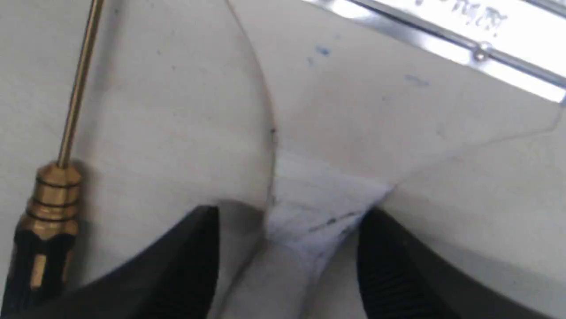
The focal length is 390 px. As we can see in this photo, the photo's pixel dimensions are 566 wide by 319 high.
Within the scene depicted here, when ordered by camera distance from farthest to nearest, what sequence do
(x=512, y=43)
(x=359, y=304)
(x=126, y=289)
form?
(x=359, y=304)
(x=512, y=43)
(x=126, y=289)

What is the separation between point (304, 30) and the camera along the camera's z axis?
107 mm

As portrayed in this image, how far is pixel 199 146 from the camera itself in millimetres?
117

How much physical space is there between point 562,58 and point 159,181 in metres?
0.115

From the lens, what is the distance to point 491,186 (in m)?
0.108

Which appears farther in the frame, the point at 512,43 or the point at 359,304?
the point at 359,304

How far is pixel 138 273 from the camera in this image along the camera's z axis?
7.7 centimetres

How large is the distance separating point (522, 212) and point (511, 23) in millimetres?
50

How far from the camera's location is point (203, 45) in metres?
0.111

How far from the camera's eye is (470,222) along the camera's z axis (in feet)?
0.364

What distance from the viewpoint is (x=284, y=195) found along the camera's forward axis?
0.381ft

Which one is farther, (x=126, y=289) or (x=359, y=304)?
(x=359, y=304)

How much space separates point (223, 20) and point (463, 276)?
3.38 inches

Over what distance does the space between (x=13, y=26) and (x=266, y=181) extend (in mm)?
88

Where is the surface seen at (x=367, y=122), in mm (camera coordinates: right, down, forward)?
(23, -8, 110)

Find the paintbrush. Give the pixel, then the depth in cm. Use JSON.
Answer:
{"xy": [353, 115], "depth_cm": 11.0}

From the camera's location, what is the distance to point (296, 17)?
0.350 feet

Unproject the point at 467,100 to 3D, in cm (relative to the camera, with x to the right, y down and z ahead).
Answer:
(4.9, -1.3, 10.5)
